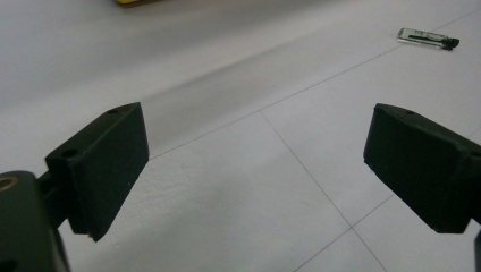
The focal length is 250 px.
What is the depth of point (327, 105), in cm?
18.1
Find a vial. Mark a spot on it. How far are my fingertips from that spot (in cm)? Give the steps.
Where the fingertips would meet: pixel (251, 125), depth ≈ 10.8 cm
Vial: pixel (427, 37), depth ≈ 23.1 cm
Ahead = object depth − fingertip depth = 23.1 − 10.8 = 12.3 cm
Right of the fingertips ≈ 17.1 cm
Down from the fingertips ≈ -8.8 cm
Distance = √(ahead² + right² + down²) = √(12.3² + 17.1² + (-8.8)²) = 22.8 cm
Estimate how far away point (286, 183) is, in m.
0.146
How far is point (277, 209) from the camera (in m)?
0.137
